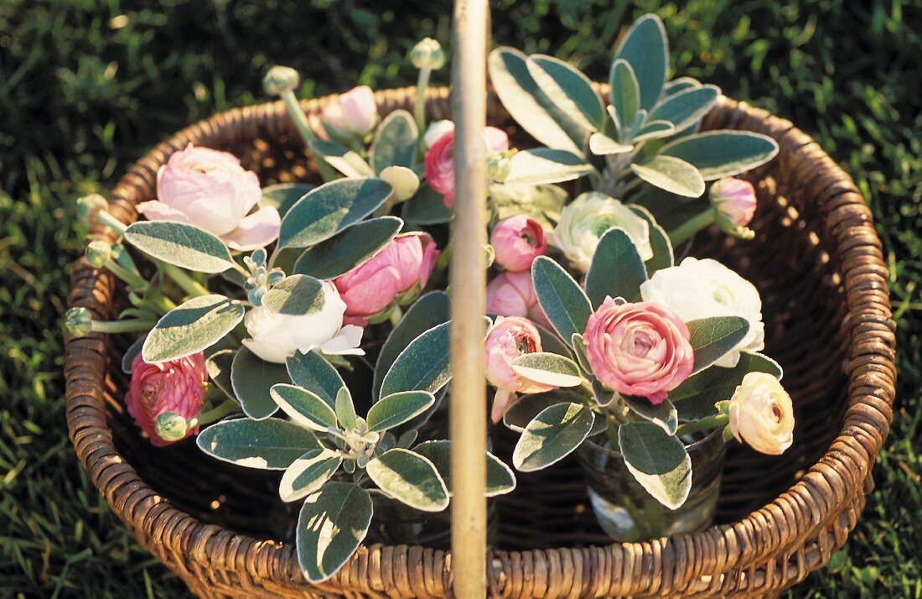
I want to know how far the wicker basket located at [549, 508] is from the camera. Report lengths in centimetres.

Approximately 89 cm

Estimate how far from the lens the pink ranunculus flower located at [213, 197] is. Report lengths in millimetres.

Approximately 802 mm

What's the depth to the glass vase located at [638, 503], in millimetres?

Approximately 796 mm

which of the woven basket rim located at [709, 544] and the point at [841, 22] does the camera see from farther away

The point at [841, 22]

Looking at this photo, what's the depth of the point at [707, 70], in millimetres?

Approximately 1115 mm

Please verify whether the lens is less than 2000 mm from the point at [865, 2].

Yep

